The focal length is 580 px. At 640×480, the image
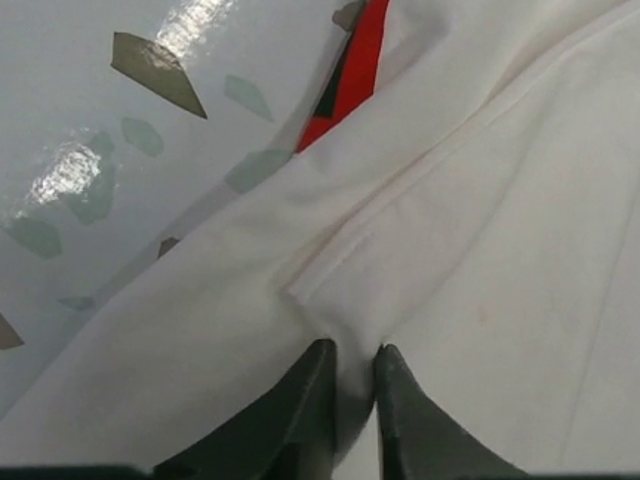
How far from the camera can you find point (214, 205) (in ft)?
0.517

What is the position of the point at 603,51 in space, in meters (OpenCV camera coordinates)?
(0.086, -0.058, 0.168)

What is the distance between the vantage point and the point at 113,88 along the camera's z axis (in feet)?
0.482

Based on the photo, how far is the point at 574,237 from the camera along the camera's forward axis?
0.599 ft

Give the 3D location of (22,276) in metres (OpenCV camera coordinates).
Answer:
(-0.073, 0.009, 0.151)

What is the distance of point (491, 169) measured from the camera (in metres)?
0.165

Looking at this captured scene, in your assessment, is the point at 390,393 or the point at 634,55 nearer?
the point at 390,393

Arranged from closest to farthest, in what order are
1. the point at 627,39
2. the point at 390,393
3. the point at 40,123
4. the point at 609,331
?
the point at 390,393, the point at 40,123, the point at 627,39, the point at 609,331

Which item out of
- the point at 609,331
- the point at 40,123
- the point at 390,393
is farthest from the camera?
the point at 609,331

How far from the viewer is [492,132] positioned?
162 millimetres

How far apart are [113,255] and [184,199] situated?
0.90 inches

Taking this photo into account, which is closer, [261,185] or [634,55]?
[261,185]

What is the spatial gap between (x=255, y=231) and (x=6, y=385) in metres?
0.075

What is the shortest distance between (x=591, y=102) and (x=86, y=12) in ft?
0.468

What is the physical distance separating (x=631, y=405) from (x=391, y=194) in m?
0.134

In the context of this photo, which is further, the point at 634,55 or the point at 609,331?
the point at 609,331

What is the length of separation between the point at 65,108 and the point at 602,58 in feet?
0.492

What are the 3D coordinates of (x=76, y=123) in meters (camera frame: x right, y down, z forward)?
(-0.058, -0.028, 0.147)

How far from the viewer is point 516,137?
0.165 m

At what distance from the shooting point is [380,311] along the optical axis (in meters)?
0.164

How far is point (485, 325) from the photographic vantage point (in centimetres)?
17.9

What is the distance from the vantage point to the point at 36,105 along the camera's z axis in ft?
0.473

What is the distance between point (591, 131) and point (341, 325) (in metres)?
0.100
